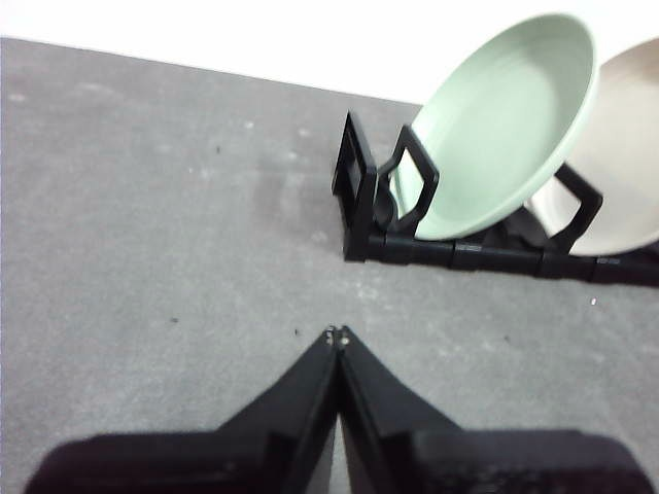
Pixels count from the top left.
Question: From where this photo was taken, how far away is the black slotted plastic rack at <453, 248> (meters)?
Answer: 0.37 meters.

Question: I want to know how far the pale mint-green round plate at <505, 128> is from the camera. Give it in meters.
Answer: 0.37 meters.

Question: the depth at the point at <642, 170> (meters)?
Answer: 0.39 meters.

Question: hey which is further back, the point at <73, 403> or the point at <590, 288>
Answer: The point at <590, 288>.

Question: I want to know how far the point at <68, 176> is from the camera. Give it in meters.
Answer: 0.38 meters.

